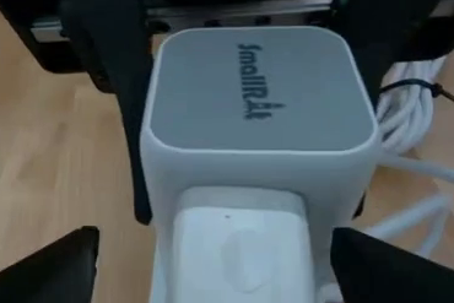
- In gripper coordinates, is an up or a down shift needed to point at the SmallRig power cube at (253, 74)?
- Go up.
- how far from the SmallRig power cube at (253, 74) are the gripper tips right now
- 50 millimeters, roughly.
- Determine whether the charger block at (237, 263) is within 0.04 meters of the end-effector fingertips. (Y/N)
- Y.
